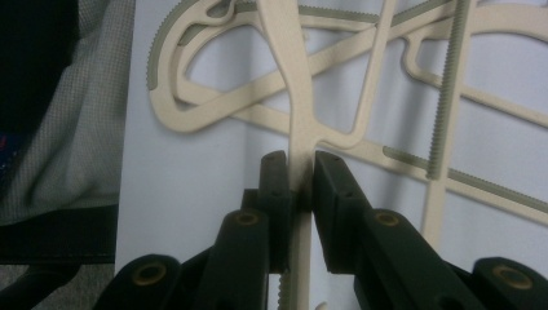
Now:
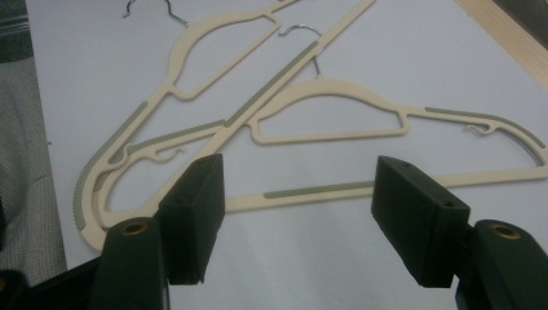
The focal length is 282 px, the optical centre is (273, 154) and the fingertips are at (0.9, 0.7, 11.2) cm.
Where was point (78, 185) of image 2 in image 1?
[161, 29]
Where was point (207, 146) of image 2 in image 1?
[340, 47]
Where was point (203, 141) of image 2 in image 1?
[337, 36]
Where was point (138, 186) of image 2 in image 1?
[233, 62]
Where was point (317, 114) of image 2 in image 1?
[509, 66]
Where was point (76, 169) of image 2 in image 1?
[165, 6]
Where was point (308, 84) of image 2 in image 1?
[525, 12]
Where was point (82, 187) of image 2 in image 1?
[165, 35]
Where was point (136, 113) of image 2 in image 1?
out of view
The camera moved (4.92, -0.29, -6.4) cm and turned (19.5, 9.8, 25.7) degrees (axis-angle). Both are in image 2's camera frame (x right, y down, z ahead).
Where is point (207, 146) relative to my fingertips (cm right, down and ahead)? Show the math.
Same point in image 1: (340, 47)
Lens distortion: small
Without the rotation = (340, 47) rotated by (-19.5, -9.8, -25.7) degrees = (261, 139)
Disparity in x = 261 - 207 = 54 px
Pixels from centre = 261 - 273 = -12 px
Depth = (focal length × move right - pixels from centre × move ahead) / disparity = (282 × 4.92 - (-12) × (-6.4)) / 54 = (1387.44 - 76.8) / 54 = 1310.64 / 54 = 24.3 cm
Right of the camera = (x - centre x) × depth / focal length = (207 - 273) × 24.3 / 282 = -5.7 cm
Down from the camera = (y - centre y) × depth / focal length = (146 - 154) × 24.3 / 282 = -0.7 cm
Offset = (right, down, depth) - fingertips = (-5.7, -0.7, 24.3) - (0.9, 0.7, 11.2) = (-6.6, -1.4, 13.1) cm
Between the fingers? no
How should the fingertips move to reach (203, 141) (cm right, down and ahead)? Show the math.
Same point in image 1: (337, 36)
Lens distortion: small
Without the rotation = (337, 36) rotated by (-19.5, -9.8, -25.7) degrees = (254, 132)
Disparity in x = 254 - 203 = 51 px
Pixels from centre = 254 - 273 = -19 px
Depth = (focal length × move right - pixels from centre × move ahead) / disparity = (282 × 4.92 - (-19) × (-6.4)) / 51 = (1387.44 - 121.6) / 51 = 1265.84 / 51 = 24.8 cm
Right of the camera = (x - centre x) × depth / focal length = (203 - 273) × 24.8 / 282 = -6.2 cm
Down from the camera = (y - centre y) × depth / focal length = (141 - 154) × 24.8 / 282 = -1.1 cm
Offset = (right, down, depth) - fingertips = (-6.2, -1.1, 24.8) - (0.9, 0.7, 11.2) = (-7.1, -1.8, 13.6) cm
Between the fingers? no
